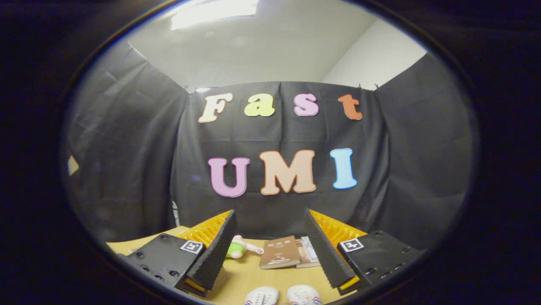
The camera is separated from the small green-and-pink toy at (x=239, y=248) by 484 mm.
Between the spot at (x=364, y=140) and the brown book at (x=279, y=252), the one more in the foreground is the brown book at (x=279, y=252).
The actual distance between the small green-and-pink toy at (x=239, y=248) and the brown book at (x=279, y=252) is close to 186 mm.
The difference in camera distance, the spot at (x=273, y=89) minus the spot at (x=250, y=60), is -925 mm.
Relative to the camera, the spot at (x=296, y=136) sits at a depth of 1007 mm.
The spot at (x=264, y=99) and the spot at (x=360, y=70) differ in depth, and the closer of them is the spot at (x=264, y=99).
